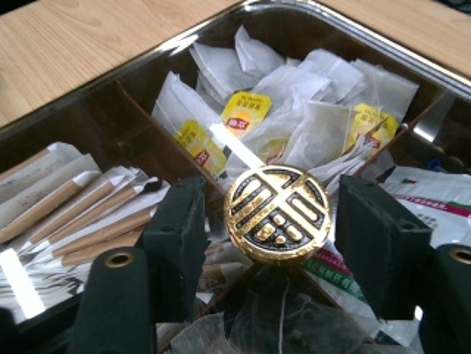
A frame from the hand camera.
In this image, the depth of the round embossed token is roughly 9.2 cm.
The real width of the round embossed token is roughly 3.0 cm.
